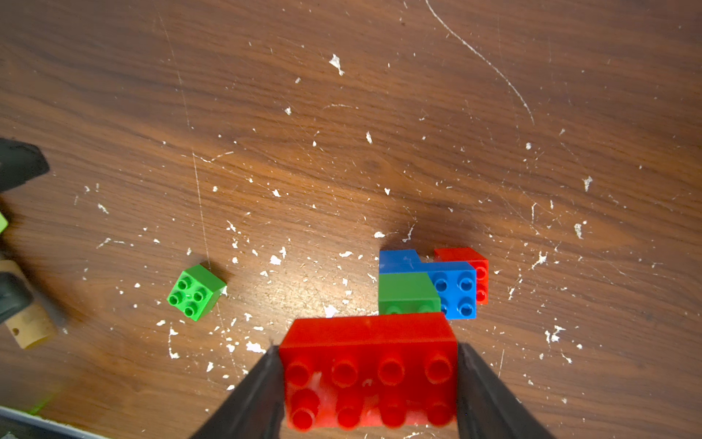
**Question:** If the camera faces along -z, as in OpenGL, which would have the larger z coordinate, the green block at (x=198, y=288) or the long red lego brick at (x=369, y=369)?
**Answer:** The long red lego brick.

**Question:** Turn the picture upside down. Is the long red lego brick at (x=369, y=369) now to the left or right of the green block at (x=198, y=288)?
**Answer:** Left.

**Question:** In this photo, which edge of the blue brick at (x=452, y=276) faces toward the green block at (x=198, y=288): right or left?
**Answer:** Left.

**Question:** If the blue brick at (x=452, y=276) slid a bit leftward in the camera's view, would the room between it and the gripper become smaller or larger?
**Answer:** Smaller.

